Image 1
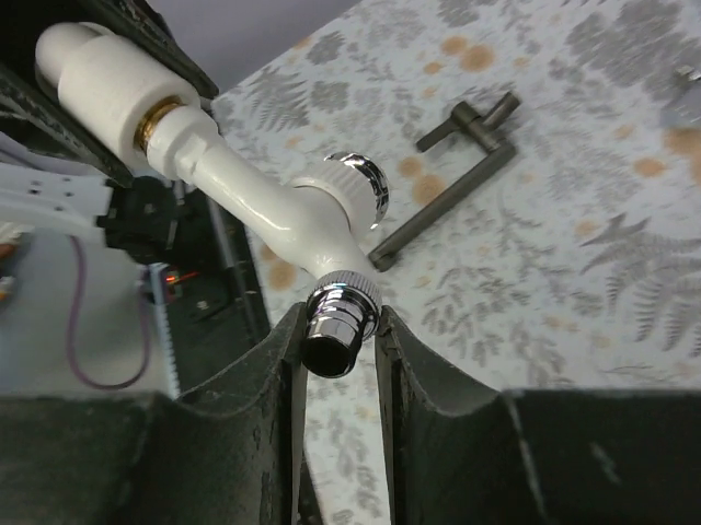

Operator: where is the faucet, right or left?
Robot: left
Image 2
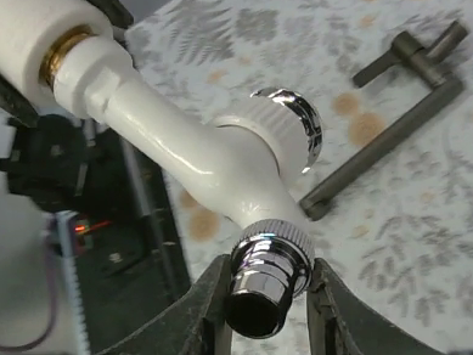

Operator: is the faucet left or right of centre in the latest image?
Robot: left
